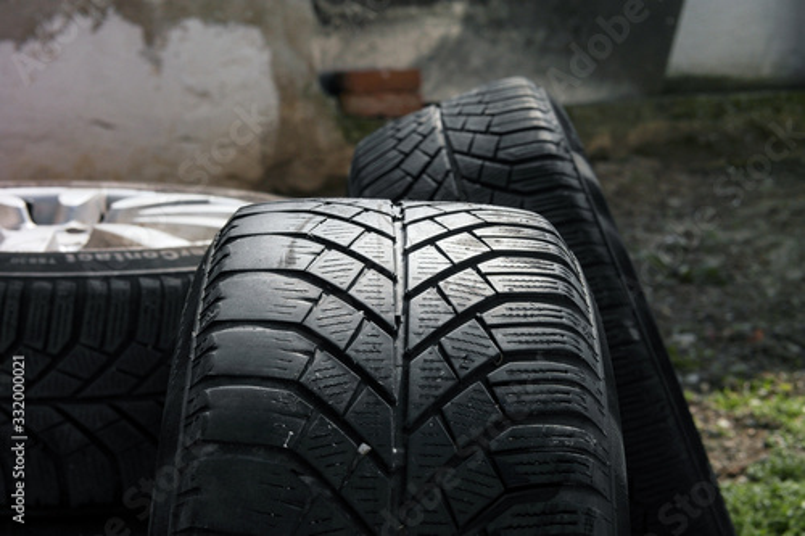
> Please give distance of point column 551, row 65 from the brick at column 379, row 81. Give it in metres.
0.53 m
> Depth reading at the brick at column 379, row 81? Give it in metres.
3.88 m
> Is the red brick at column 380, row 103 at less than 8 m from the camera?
yes
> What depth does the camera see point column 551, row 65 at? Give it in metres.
3.98 m
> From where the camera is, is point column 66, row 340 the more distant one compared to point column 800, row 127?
no
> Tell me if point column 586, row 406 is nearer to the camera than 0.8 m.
no
